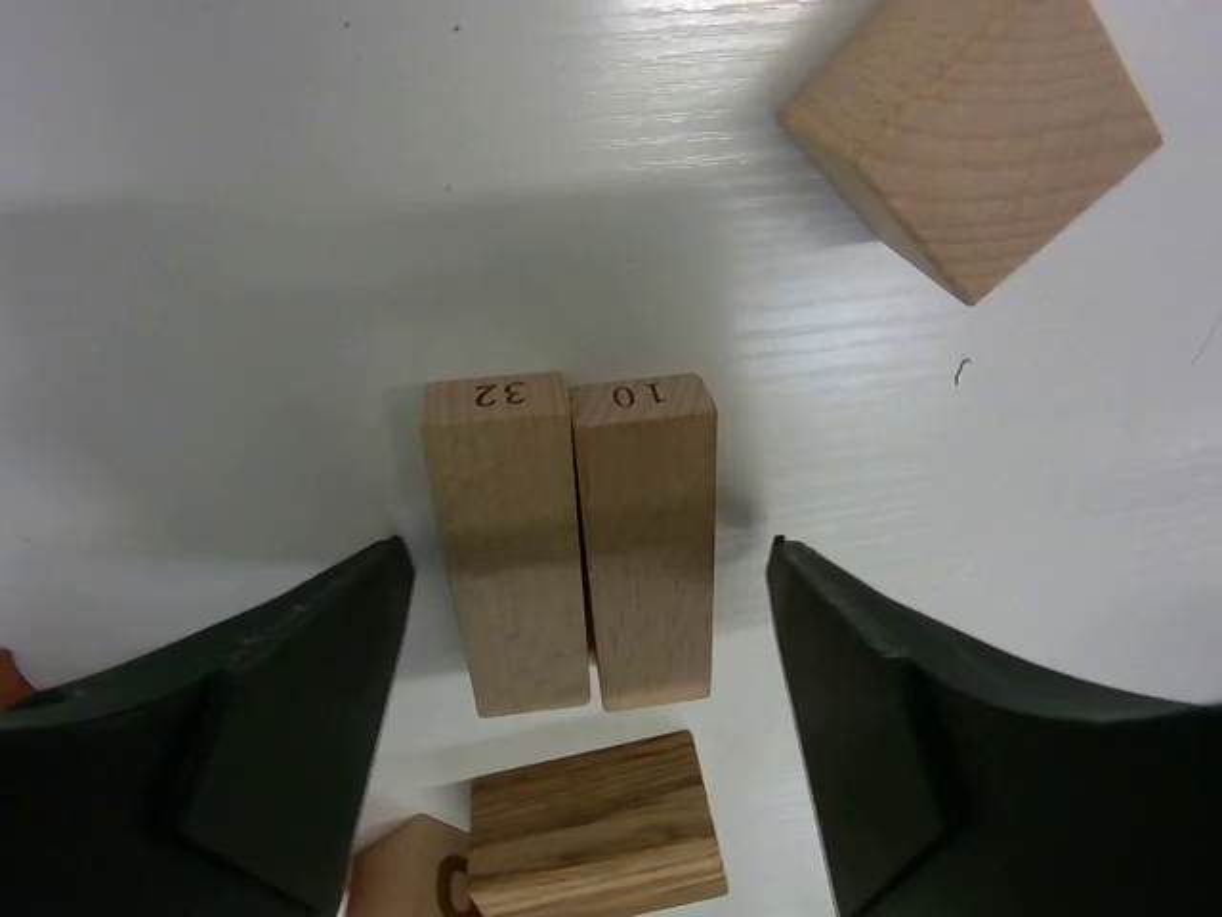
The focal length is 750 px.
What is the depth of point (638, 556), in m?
0.141
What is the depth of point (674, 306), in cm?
12.9
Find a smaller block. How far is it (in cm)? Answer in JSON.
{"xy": [604, 831], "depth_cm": 17.7}
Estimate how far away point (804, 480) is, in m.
0.153
